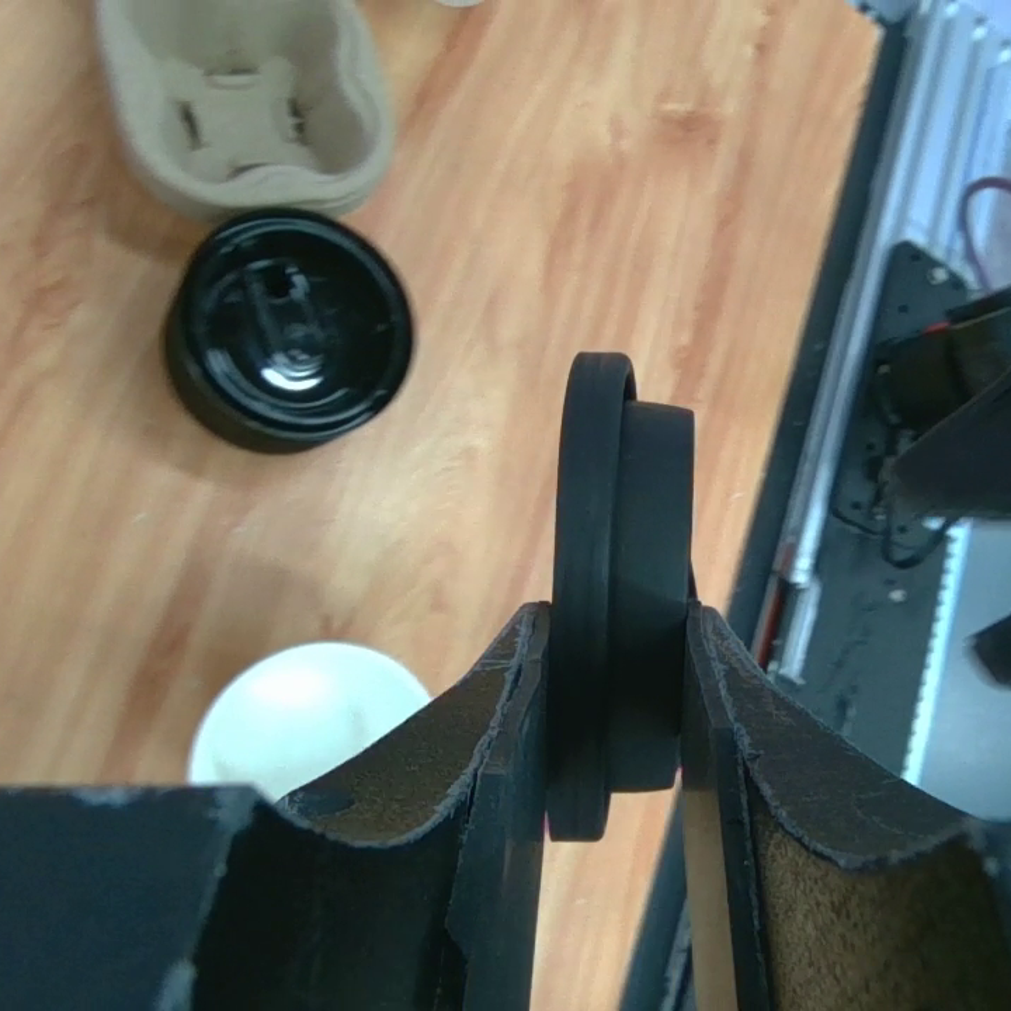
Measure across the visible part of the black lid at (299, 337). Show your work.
Physical size ≈ 8.7 cm
Endpoints: (177, 294), (404, 375)
Size in pixels = √((404 − 177)² + (375 − 294)²) = 241 px
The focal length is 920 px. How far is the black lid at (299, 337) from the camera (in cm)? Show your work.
Depth = focal length × physical size / size in pixels = 920 × 8.7 / 241 = 33.2 cm
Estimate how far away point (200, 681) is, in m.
0.39
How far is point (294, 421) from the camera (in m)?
0.35
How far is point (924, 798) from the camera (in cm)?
7.5
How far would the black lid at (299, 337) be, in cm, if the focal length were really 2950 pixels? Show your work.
Depth = focal length × physical size / size in pixels = 2950 × 8.7 / 241 = 106.5 cm
